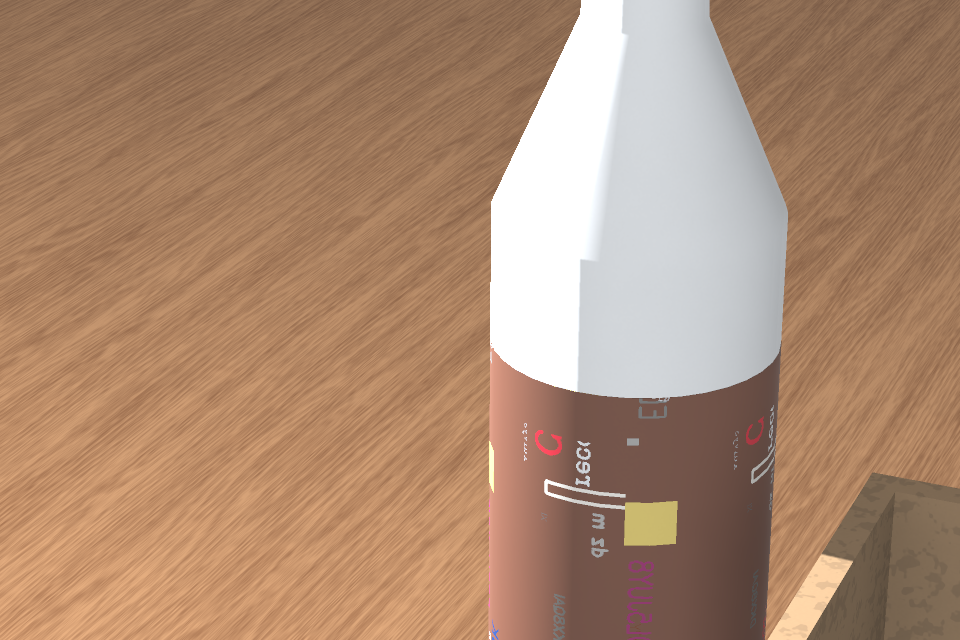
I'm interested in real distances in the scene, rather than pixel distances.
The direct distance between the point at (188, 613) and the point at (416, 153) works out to 131 cm.
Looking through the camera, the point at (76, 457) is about 277 cm away.
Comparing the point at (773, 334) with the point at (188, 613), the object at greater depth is the point at (188, 613).
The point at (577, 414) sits 64 cm from the camera.
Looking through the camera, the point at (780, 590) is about 251 cm away.
